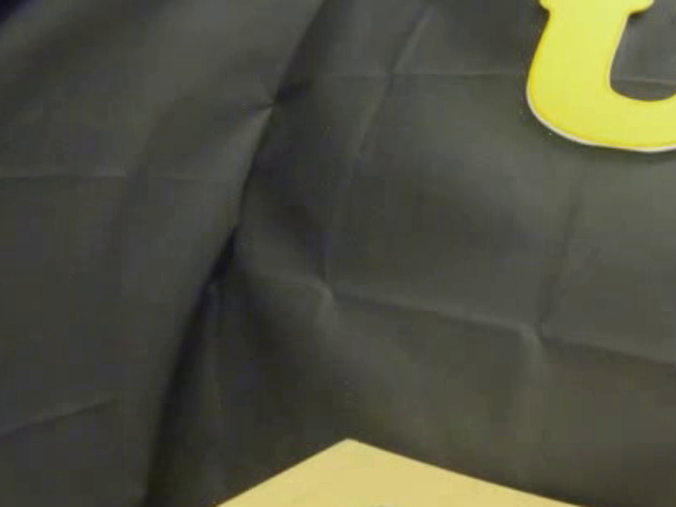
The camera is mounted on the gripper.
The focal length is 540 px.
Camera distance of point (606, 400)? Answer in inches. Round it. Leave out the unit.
22

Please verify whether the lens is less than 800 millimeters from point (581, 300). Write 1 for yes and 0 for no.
1

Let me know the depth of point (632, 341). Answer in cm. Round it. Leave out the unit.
56

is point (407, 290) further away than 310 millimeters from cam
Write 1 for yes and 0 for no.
1

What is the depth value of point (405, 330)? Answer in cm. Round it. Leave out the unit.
76

